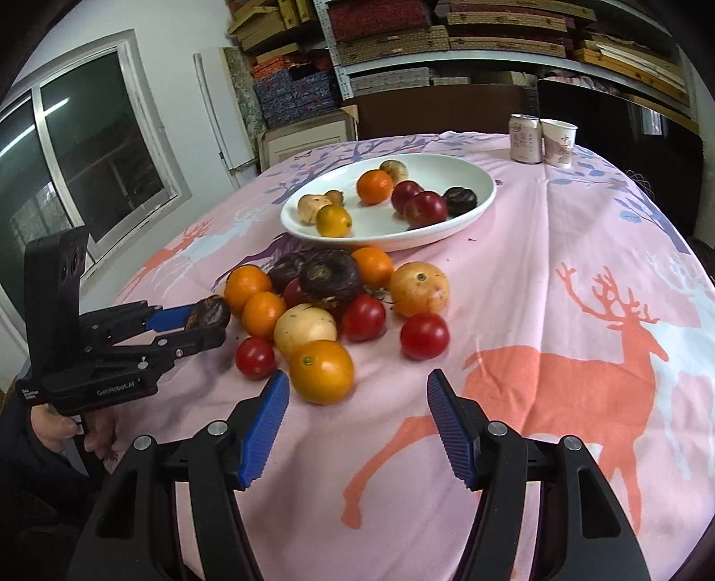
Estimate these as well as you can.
**Say the depth of the spot at [357, 536]. I need it in inches. Number only.**
3.6

**How far away from the viewer does the spot at [178, 227] sit (inches)? Number only.**
45.5

**How far is the spot at [357, 536] away from the spot at [500, 104] (inches)? Number only.**
53.9

